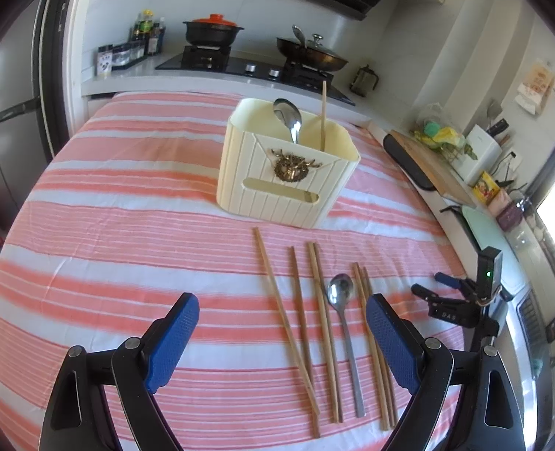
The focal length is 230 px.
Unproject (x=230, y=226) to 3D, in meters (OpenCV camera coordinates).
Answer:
(-0.060, 0.001, 0.290)

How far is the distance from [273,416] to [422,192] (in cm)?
59.3

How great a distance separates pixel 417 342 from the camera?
69 millimetres

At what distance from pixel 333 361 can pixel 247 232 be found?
188 millimetres

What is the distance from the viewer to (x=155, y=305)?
19.7 cm

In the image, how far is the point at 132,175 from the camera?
0.966 ft

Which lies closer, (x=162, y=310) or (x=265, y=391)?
(x=265, y=391)

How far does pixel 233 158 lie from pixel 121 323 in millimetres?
214

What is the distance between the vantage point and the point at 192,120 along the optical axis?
1.465 ft

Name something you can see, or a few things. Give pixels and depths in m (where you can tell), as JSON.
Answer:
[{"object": "pan", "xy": [312, 57], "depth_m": 0.682}, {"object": "metal spoon", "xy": [340, 291], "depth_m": 0.254}, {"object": "black pot", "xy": [211, 29]}, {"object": "cutting board", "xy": [431, 166], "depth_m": 0.530}, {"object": "cream utensil holder", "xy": [286, 174], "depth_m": 0.253}]

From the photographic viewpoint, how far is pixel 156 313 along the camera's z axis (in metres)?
0.191

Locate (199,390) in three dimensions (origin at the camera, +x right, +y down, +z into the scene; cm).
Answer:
(-7.1, 14.7, 15.6)

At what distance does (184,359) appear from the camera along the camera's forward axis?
0.172 m

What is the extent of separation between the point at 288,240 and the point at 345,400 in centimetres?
21.2

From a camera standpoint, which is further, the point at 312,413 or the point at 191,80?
the point at 191,80

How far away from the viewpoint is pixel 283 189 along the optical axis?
10.86 inches

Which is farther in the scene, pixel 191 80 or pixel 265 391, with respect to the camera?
pixel 191 80

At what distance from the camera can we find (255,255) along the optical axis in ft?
0.893
